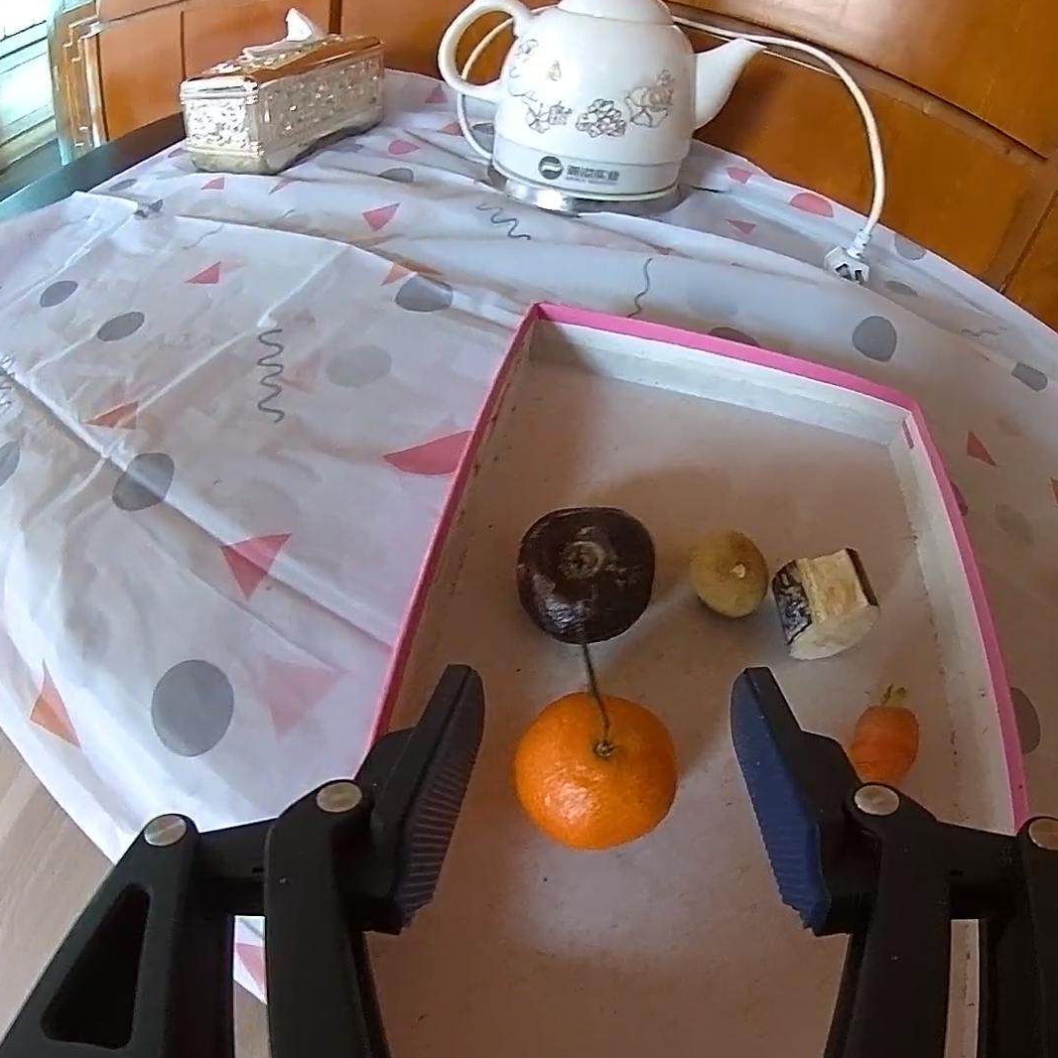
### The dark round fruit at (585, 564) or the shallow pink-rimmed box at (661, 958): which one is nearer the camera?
The shallow pink-rimmed box is closer.

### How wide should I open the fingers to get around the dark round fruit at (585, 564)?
The dark round fruit at (585, 564): about 0.040 m.

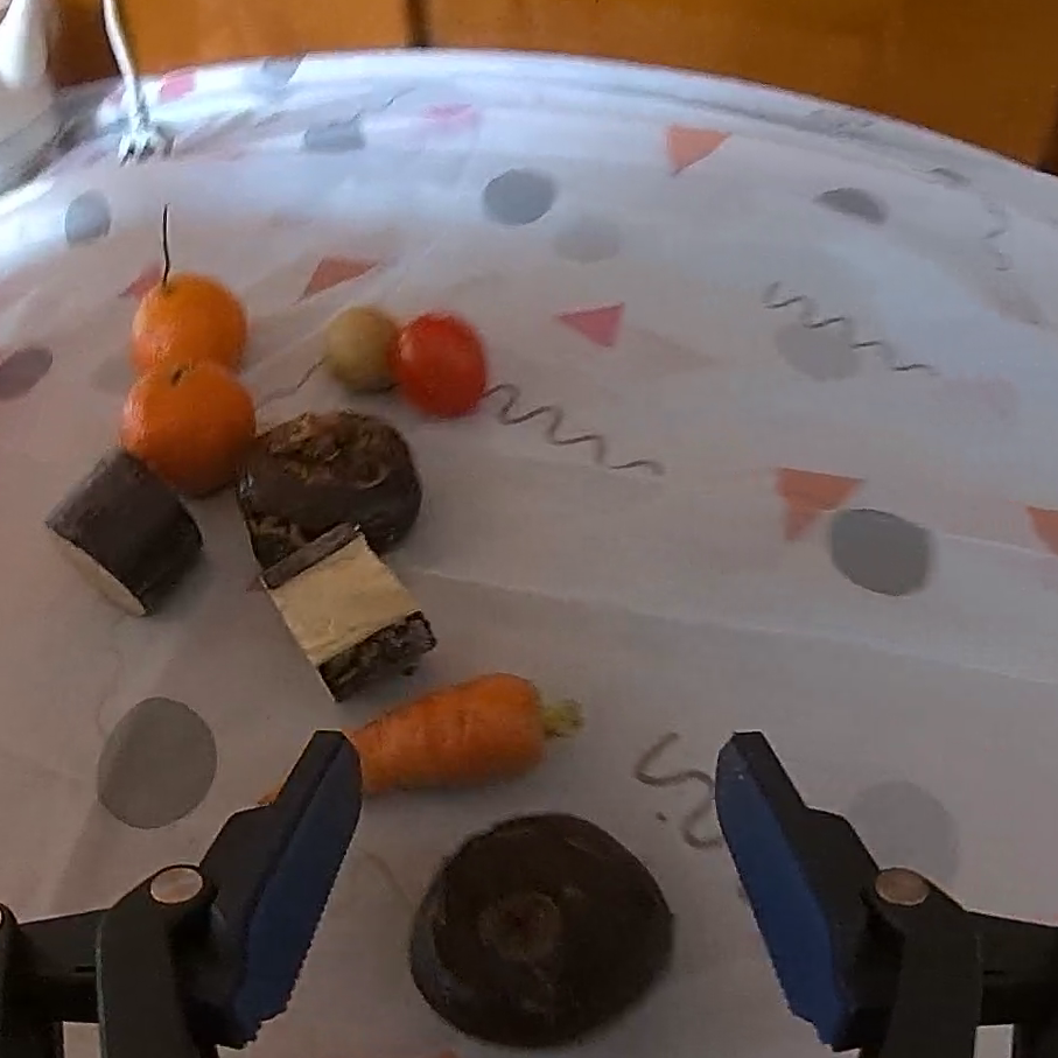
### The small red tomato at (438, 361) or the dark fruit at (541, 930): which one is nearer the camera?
The dark fruit is closer.

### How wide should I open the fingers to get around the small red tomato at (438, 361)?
The small red tomato at (438, 361): about 0.027 m.

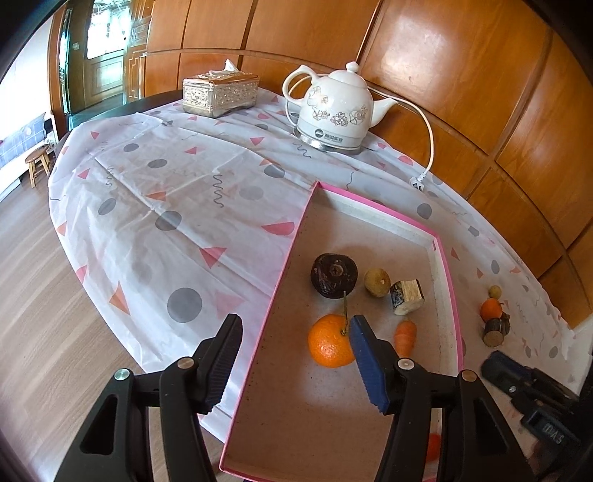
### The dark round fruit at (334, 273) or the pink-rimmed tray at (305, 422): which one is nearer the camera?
The pink-rimmed tray is closer.

